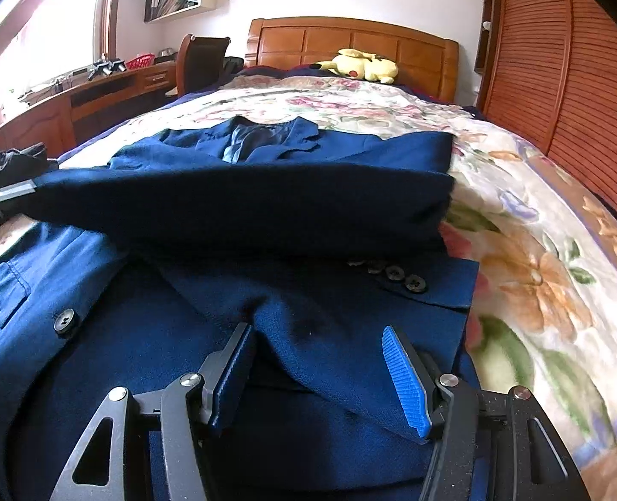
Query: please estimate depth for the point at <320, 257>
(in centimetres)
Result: ~15.8 cm
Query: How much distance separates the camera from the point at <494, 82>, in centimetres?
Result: ~93.4 cm
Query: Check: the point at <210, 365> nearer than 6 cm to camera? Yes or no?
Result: no
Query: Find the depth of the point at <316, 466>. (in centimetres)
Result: ~7.3 cm
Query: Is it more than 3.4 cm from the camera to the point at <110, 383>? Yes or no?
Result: yes
